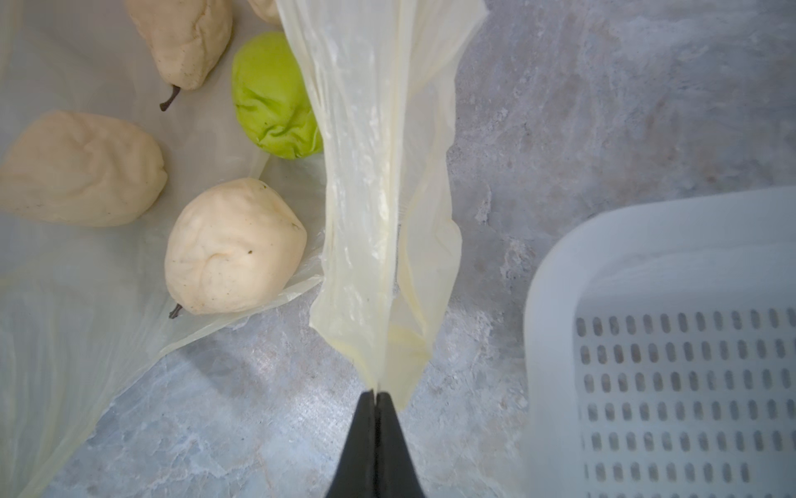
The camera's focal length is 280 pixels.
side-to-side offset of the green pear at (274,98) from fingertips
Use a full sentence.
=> The left/right gap between the gripper fingers and the green pear at (274,98) measures 0.064 metres to the left.
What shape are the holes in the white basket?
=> The holes are small, elongated slots with rounded ends.
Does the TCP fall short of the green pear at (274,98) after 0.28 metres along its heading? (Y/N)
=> N.
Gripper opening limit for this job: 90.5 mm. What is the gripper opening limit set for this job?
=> 90.5 mm
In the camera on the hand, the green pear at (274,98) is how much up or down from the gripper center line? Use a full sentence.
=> The up/down offset of the green pear at (274,98) from the tool axis, in the end effector's frame, is 0.089 metres up.
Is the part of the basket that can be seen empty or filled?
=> Empty
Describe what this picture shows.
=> A dark gripper reaches toward a pale, see-through plastic bag with several cream-colored fruits and one bright green fruit, beside a white basket on a mottled gray surface.
